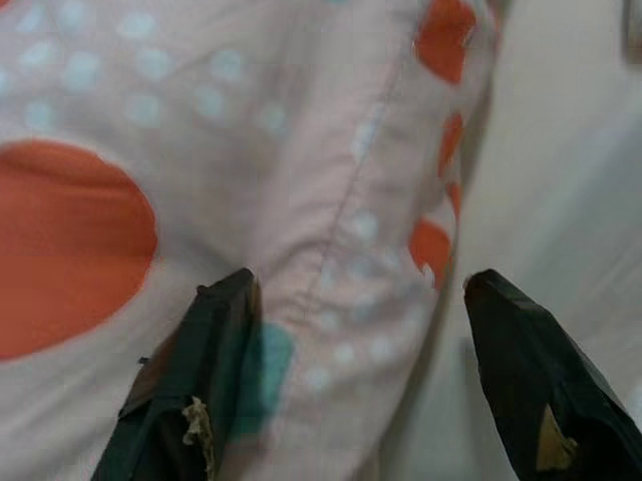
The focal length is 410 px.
Estimate how far the spot at (100, 384) lies from the spot at (98, 282) in the physical scene. Answer in centimeters. No need to be exact. Answer in JSON. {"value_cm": 2}
Checking: how far is the spot at (232, 282) from my camera right now (centimeters)? No need to be exact. Answer in JSON. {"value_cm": 10}
How far back from the lens is the spot at (245, 463) (centimeters)? No need to be exact. Answer in JSON. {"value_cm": 10}
What depth does the camera see the spot at (251, 233) at (centimeters)? No need to be exact. Answer in JSON. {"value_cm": 11}
Taking depth into account, what's the distance between the spot at (361, 225) and the spot at (264, 384) (centimeters)? No need to be exact. Answer in JSON. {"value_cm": 4}
I'm checking: the spot at (98, 282) further than 20 cm from the camera? Answer in JSON. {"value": false}
distance the spot at (245, 463) and the spot at (232, 282)
Answer in centimeters. No need to be exact. Answer in JSON. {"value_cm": 4}
